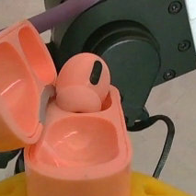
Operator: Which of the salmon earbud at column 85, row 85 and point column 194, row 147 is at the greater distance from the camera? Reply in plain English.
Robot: I'd go with point column 194, row 147.
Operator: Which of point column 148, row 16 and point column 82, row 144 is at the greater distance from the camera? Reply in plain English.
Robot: I'd go with point column 148, row 16.
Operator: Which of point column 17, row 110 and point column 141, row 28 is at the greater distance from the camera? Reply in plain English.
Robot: I'd go with point column 141, row 28.
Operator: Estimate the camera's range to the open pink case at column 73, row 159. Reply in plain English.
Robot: Around 7.3 cm.
